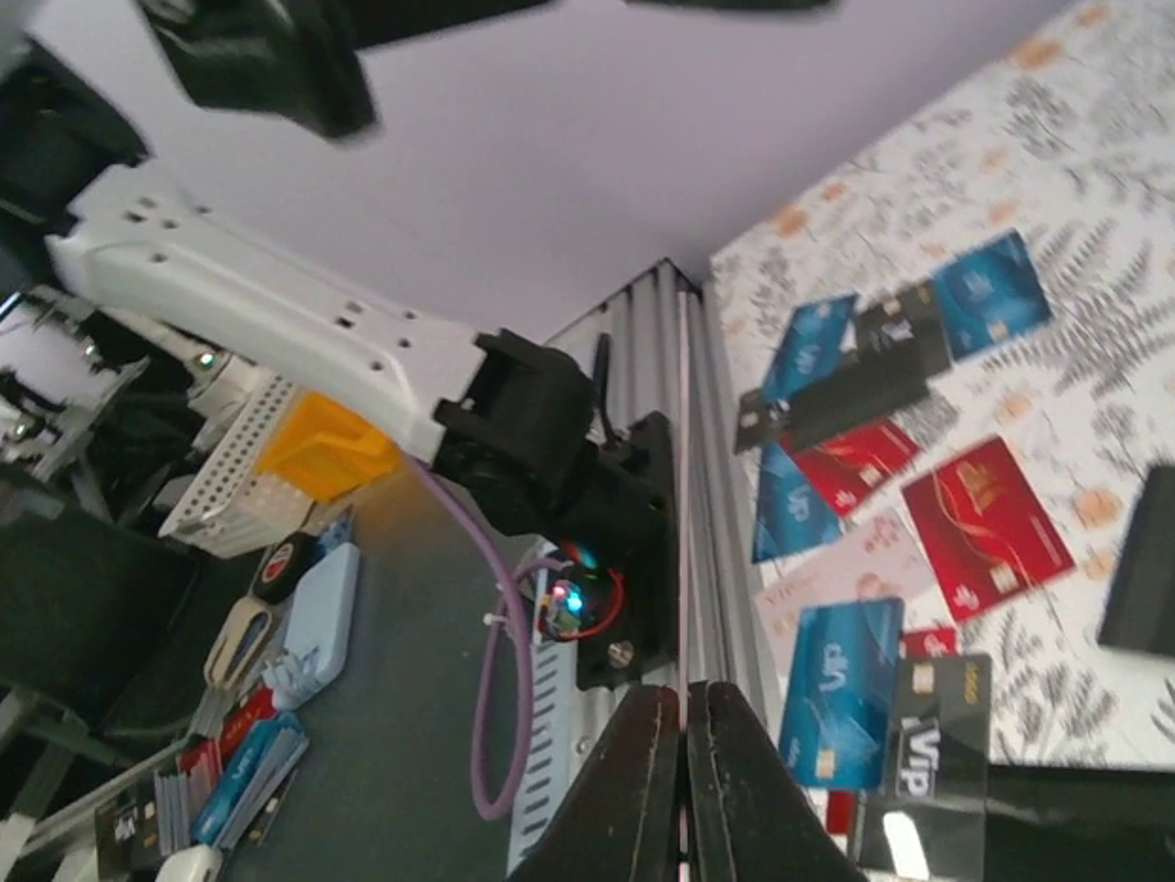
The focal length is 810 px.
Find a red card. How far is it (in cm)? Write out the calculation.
Location: (988, 537)
Opposite edges: (927, 555), (1037, 500)
Apparent size = sqrt((1037 - 927)**2 + (555 - 500)**2) = 123 px
Physical size ~ 5.3 cm
Depth = focal length * physical size / apparent size = 810 * 5.3 / 123 = 34.9 cm
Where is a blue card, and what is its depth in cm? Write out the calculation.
Location: (843, 660)
Opposite edges: (827, 787), (853, 604)
Apparent size = sqrt((853 - 827)**2 + (787 - 604)**2) = 185 px
Physical size ~ 8.2 cm
Depth = focal length * physical size / apparent size = 810 * 8.2 / 185 = 35.9 cm
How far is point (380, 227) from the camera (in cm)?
69.0
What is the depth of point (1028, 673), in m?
0.310
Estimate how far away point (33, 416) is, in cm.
301.5
